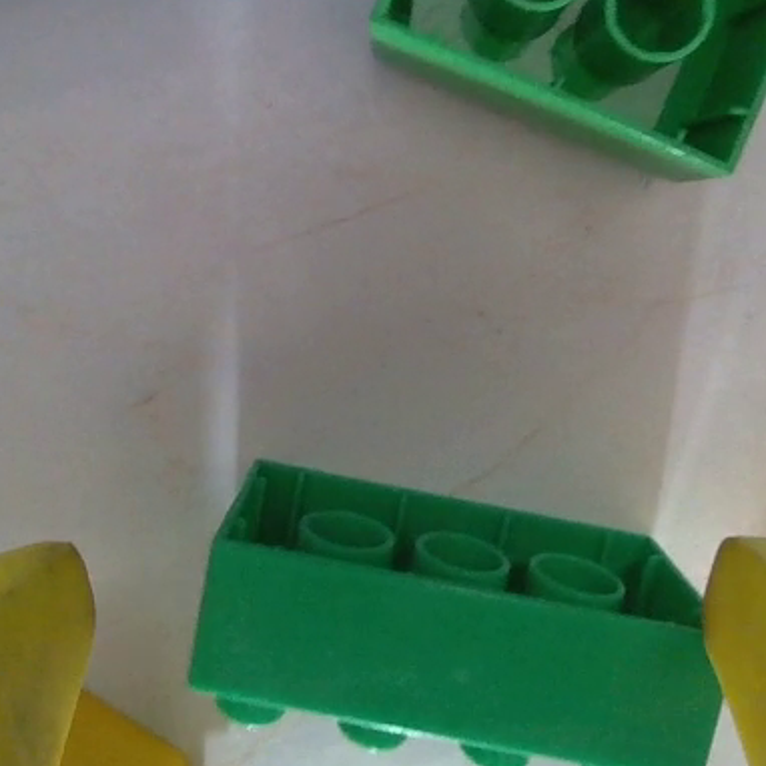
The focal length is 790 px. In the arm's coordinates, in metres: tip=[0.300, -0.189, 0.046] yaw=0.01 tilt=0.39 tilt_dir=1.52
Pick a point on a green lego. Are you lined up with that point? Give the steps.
Green lego: at (446, 612)
Where the gripper would land: (399, 582)
Gap right in the picture ≈ 0.006 m
Gap up in the picture ≈ -0.002 m
Picture right, in the arm's axes = (cos(yaw), sin(yaw)) = (cos(0.01), sin(0.01)) = (1.000, 0.010)
Picture up, in the arm's axes = (-sin(yaw), cos(yaw)) = (-0.010, 1.000)
Move = gap right · picture right + gap up · picture up = 0.006 · (1.000, 0.010) + (-0.002) · (-0.010, 1.000) = (0.006, -0.002) m
Goal = tip + move = (0.300, -0.189) + (0.006, -0.002) = (0.306, -0.191) m
Distance to move = √(0.006² + (-0.002)²) = 0.006 m
Lined up (within 0.02 m)? 0.006 < 0.02, so yes
